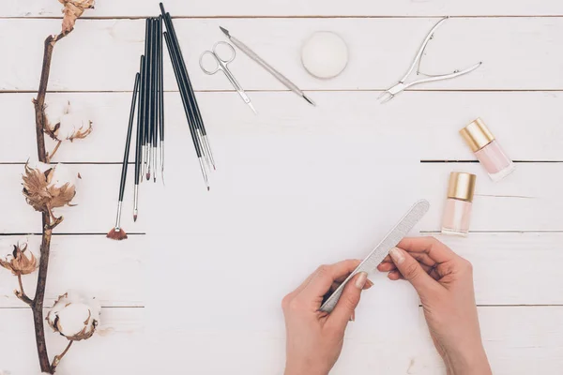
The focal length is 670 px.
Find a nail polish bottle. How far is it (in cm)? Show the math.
Pixel: (487, 150)
Edge pixels: (469, 124), (506, 175)
Size in pixels = sqrt((506 - 469)**2 + (175 - 124)**2) = 63 px
Real size ~ 6.7 cm
Distance from the camera = focal length * real size / size in pixels = 670 * 6.7 / 63 = 71.3 cm
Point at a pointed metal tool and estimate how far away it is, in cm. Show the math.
Pixel: (266, 66)
Edge pixels: (219, 27), (314, 104)
Size in pixels = sqrt((314 - 219)**2 + (104 - 27)**2) = 122 px
Real size ~ 13.1 cm
Distance from the camera = focal length * real size / size in pixels = 670 * 13.1 / 122 = 71.9 cm
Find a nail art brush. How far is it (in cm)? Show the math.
Pixel: (128, 142)
Edge pixels: (116, 238), (137, 73)
Size in pixels = sqrt((137 - 116)**2 + (238 - 73)**2) = 166 px
Real size ~ 18.0 cm
Distance from the camera = focal length * real size / size in pixels = 670 * 18.0 / 166 = 72.7 cm
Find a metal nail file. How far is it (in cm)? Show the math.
Pixel: (381, 249)
Edge pixels: (322, 310), (427, 201)
Size in pixels = sqrt((427 - 322)**2 + (310 - 201)**2) = 151 px
Real size ~ 15.6 cm
Distance from the camera = focal length * real size / size in pixels = 670 * 15.6 / 151 = 69.2 cm
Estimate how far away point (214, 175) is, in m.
0.733
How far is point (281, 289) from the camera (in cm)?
73.8
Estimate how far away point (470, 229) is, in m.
0.735
